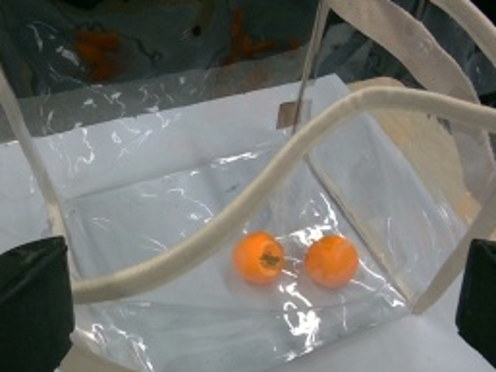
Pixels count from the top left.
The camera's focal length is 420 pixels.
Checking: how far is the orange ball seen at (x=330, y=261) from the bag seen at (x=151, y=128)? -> Approx. 22.4 cm
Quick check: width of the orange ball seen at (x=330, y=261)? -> Approx. 3.9 cm
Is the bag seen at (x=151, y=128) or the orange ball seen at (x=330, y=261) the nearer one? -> The orange ball
